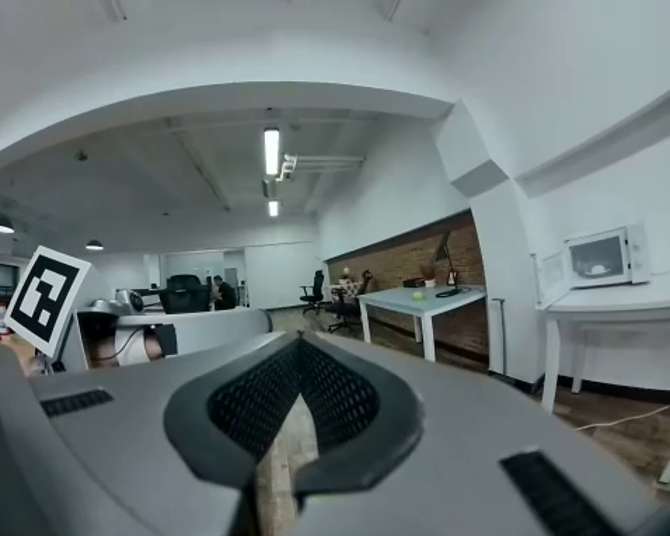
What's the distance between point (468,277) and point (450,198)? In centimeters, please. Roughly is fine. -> 77cm
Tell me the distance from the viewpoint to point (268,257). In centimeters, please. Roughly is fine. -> 600cm
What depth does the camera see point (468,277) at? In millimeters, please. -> 1964mm
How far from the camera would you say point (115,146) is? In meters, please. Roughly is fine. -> 1.99m
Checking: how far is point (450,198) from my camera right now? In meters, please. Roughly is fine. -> 1.84m
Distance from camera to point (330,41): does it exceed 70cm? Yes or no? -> yes
